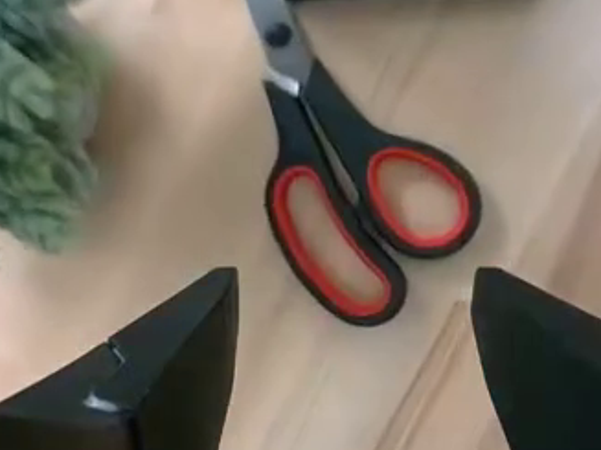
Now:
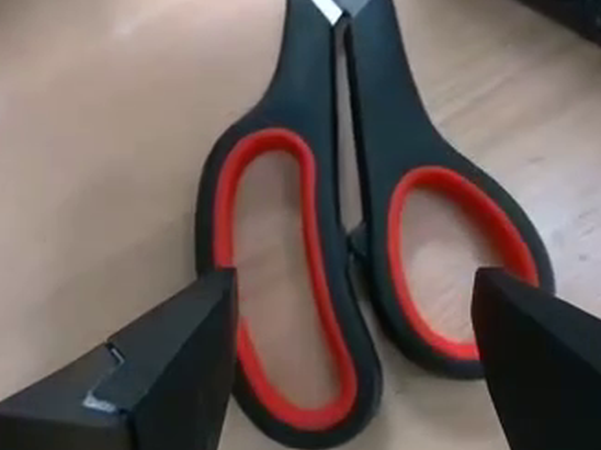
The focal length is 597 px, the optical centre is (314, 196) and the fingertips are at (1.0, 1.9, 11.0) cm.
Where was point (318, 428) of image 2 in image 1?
[376, 312]
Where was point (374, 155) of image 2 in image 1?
[347, 152]
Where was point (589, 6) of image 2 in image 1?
out of view
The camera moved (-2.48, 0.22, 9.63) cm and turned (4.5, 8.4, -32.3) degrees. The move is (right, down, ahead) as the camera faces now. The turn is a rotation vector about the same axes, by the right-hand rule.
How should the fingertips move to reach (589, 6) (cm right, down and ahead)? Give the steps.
Match in image 1: out of view, so can't triangulate
Estimated depth ≈ 14.0 cm
Right of the camera = (x - centre x) × depth / focal length = (589 - 314) × 14.0 / 597 = 6.4 cm
Down from the camera = (y - centre y) × depth / focal length = (6 - 196) × 14.0 / 597 = -4.5 cm
From the fingertips = (right, down, depth) - fingertips = (6.4, -4.5, 14.0) - (1.0, 1.9, 11.0) = (5.4, -6.4, 3.0) cm
Would closing now pinch that exact spot? no
